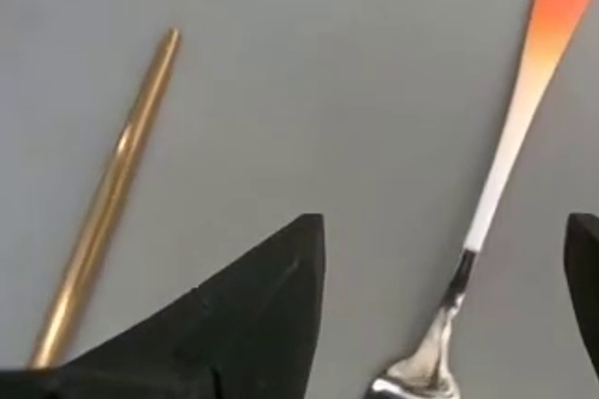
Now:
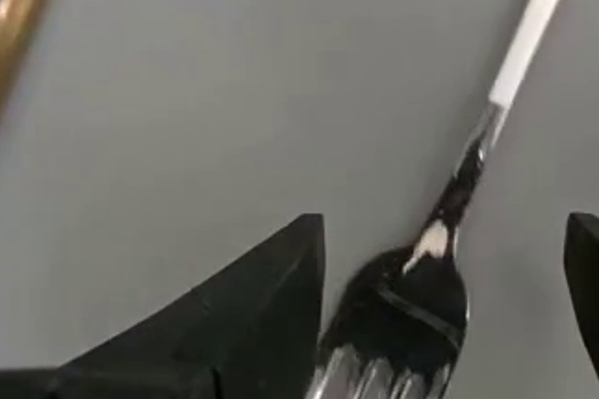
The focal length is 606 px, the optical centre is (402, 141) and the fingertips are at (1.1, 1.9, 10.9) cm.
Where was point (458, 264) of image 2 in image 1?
[450, 364]
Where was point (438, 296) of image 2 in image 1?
[435, 389]
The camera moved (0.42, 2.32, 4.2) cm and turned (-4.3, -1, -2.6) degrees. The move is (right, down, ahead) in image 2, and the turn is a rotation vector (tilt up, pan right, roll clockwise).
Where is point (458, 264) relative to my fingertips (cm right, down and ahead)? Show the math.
In image 1: (450, 364)
Lens distortion: small
Without the rotation = (450, 364) rotated by (4.3, 1, 2.6) degrees = (450, 316)
Parallax in y = 316 - 264 = 52 px
Pixels from centre = 316 - 141 = 175 px
Depth = (focal length * move down - pixels from centre * move ahead) / parallax = (606 * 2.32 - 175 * 4.2) / 52 = (1405.92 - 735) / 52 = 670.92 / 52 = 12.9 cm
Right of the camera = (x - centre x) * depth / focal length = (458 - 402) * 12.9 / 606 = 1.2 cm
Down from the camera = (y - centre y) * depth / focal length = (264 - 141) * 12.9 / 606 = 2.6 cm
Offset = (right, down, depth) - fingertips = (1.2, 2.6, 12.9) - (1.1, 1.9, 10.9) = (0.1, 0.7, 2.0) cm
Between the fingers? no
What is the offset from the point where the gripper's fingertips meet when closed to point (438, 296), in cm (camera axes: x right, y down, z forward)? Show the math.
In image 1: (435, 389)
Lens distortion: small
Without the rotation = (435, 389) rotated by (4.3, 1, 2.6) degrees = (435, 339)
Parallax in y = 339 - 296 = 43 px
Pixels from centre = 339 - 141 = 198 px
Depth = (focal length * move down - pixels from centre * move ahead) / parallax = (606 * 2.32 - 198 * 4.2) / 43 = (1405.92 - 831.6) / 43 = 574.32 / 43 = 13.4 cm
Right of the camera = (x - centre x) * depth / focal length = (438 - 402) * 13.4 / 606 = 0.8 cm
Down from the camera = (y - centre y) * depth / focal length = (296 - 141) * 13.4 / 606 = 3.4 cm
Offset = (right, down, depth) - fingertips = (0.8, 3.4, 13.4) - (1.1, 1.9, 10.9) = (-0.3, 1.5, 2.5) cm
Between the fingers? no
